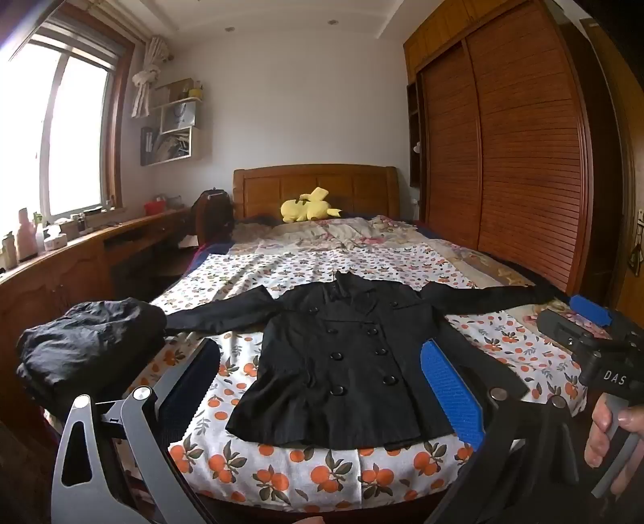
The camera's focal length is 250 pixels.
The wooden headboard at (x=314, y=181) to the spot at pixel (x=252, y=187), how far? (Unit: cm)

Somewhere around 54.9 cm.

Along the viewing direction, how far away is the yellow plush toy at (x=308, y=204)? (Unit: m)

Looks like 1.970 m.

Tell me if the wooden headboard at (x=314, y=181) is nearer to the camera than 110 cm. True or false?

false

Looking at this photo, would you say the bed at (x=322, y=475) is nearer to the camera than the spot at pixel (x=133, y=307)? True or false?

true

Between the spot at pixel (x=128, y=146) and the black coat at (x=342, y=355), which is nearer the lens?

The black coat at (x=342, y=355) is closer to the camera.

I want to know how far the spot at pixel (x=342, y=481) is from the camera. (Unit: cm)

The camera is 23.5 cm from the spot at pixel (x=342, y=481).

